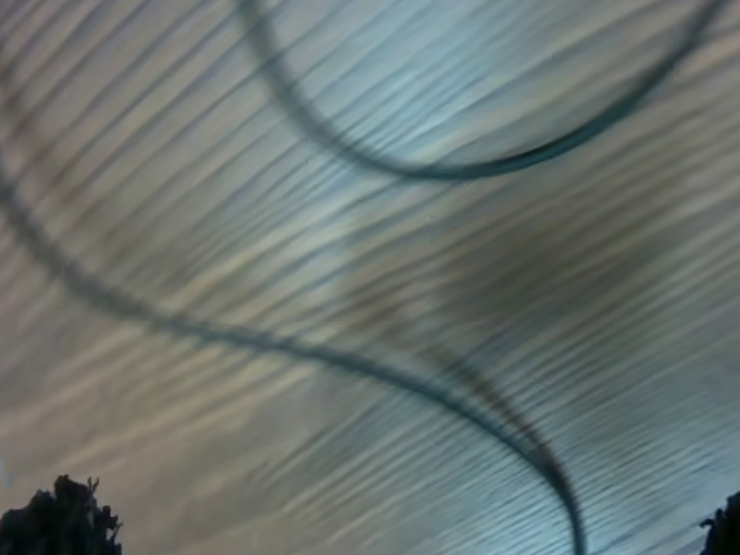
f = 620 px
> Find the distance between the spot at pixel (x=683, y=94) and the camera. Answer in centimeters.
~19.0 centimeters.
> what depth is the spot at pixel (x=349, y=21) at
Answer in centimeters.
~20.5 centimeters.
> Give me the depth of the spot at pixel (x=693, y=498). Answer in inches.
~8.4 inches.
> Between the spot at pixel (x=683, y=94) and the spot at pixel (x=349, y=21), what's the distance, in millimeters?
~111 millimeters.
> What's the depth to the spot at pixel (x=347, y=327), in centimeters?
~22.4 centimeters.
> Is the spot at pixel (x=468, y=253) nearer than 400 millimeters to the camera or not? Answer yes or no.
Yes.
